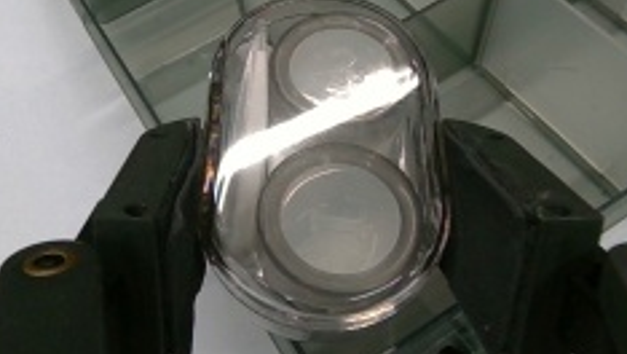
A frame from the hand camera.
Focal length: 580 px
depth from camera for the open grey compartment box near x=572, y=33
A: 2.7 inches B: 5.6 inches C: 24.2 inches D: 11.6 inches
B
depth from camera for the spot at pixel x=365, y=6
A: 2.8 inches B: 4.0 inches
B
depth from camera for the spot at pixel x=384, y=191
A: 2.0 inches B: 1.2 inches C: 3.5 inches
C
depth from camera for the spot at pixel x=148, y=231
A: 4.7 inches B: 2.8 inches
B
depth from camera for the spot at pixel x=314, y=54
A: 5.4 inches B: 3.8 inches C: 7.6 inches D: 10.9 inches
B
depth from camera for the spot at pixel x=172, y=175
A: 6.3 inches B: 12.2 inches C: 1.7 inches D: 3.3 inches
D
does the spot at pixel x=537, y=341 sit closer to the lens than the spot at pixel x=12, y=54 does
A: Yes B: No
A
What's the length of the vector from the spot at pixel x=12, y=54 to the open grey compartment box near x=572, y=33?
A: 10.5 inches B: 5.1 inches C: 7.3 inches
C
